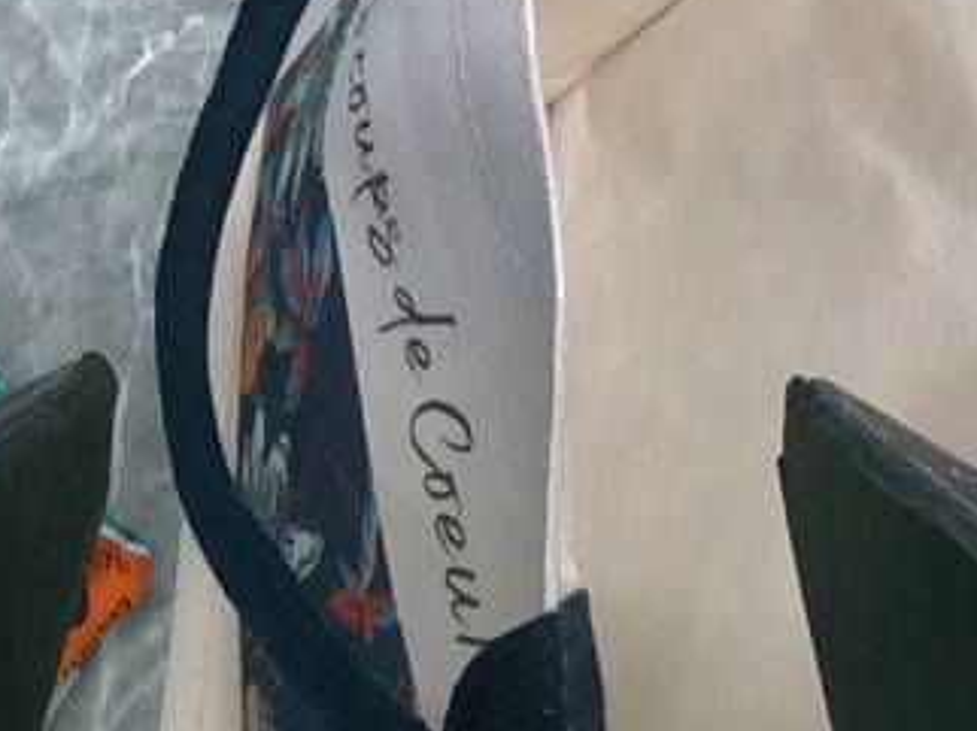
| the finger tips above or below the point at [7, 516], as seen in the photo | above |
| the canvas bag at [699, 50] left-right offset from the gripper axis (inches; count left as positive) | -3.0 |
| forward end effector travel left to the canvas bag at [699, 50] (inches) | 9.5 |
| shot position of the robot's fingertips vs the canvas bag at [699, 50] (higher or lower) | lower |
